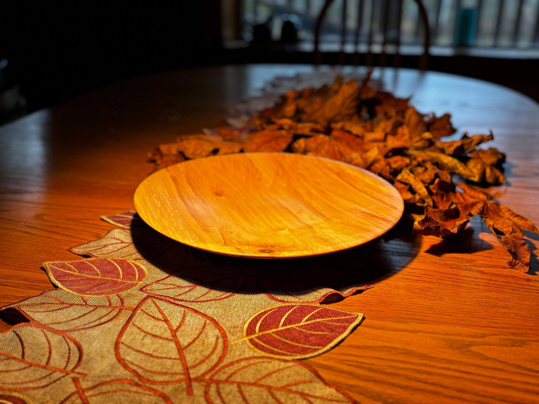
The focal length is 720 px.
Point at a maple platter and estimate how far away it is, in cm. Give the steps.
Position in the image: (268, 204)
Edges: (134, 200), (402, 209)
Apparent size = √((402 − 134)² + (209 − 200)²) = 268 px
True size ≈ 30.0 cm
Depth = focal length × true size ÷ apparent size = 720 × 30.0 ÷ 268 = 80.6 cm
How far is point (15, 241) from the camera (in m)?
0.805
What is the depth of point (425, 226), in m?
0.764
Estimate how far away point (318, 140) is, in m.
1.014
